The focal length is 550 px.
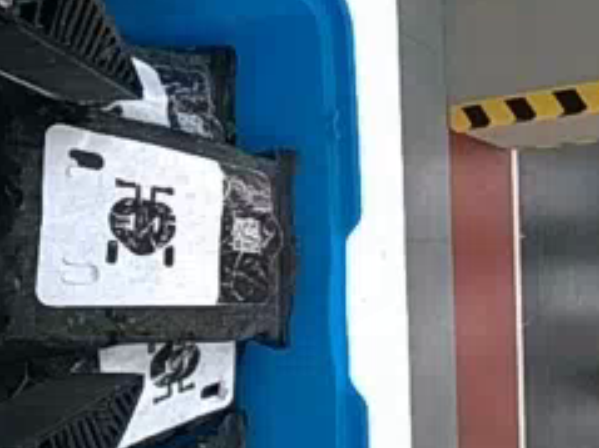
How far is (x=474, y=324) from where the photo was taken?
8.645ft

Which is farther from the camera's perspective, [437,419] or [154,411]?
[437,419]

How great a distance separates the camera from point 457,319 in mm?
2476

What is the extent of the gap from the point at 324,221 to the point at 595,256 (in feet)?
17.372

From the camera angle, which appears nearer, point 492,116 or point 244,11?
point 244,11

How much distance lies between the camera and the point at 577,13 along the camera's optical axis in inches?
78.58

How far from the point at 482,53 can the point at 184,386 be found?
7.524ft

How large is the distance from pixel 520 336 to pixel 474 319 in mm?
661

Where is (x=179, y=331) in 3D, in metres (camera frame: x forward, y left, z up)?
(0.203, 0.044, -0.040)

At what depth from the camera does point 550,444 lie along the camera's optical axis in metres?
3.496

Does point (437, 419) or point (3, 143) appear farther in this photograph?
point (437, 419)

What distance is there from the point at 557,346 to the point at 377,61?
3849 mm

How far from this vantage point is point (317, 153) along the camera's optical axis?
0.875 feet

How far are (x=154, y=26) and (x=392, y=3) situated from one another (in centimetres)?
26.9

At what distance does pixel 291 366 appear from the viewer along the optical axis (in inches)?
10.68

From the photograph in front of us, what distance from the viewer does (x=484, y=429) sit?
2680 millimetres

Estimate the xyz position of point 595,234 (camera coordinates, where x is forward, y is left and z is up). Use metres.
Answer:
(4.863, -2.743, -0.093)

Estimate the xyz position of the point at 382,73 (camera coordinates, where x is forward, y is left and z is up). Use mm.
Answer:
(452, -69, 125)

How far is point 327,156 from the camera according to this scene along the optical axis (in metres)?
0.265

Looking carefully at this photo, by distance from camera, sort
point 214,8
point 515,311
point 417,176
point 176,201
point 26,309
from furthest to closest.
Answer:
point 515,311 > point 417,176 > point 214,8 > point 176,201 > point 26,309

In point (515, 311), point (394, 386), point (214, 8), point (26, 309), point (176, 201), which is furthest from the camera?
point (515, 311)

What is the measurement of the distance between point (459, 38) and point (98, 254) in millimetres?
2378

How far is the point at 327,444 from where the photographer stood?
26.1 cm
